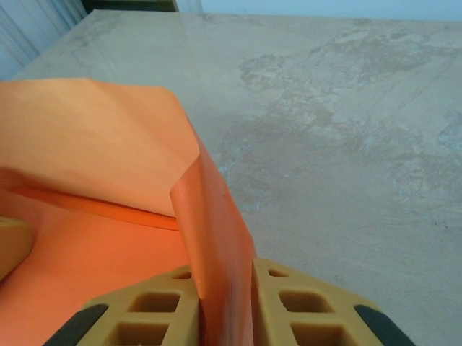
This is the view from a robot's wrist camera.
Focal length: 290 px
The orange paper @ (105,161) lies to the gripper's left.
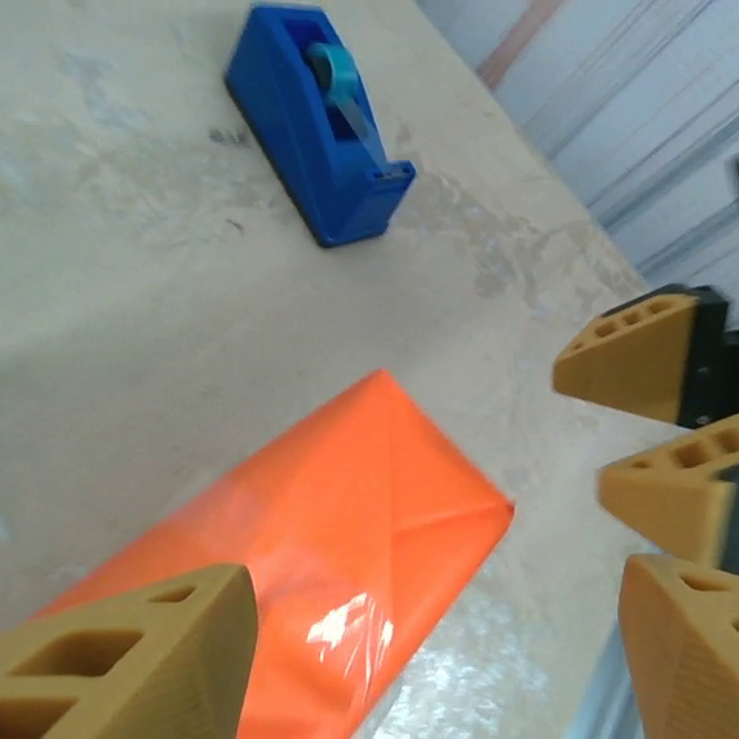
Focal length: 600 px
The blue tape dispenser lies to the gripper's left.
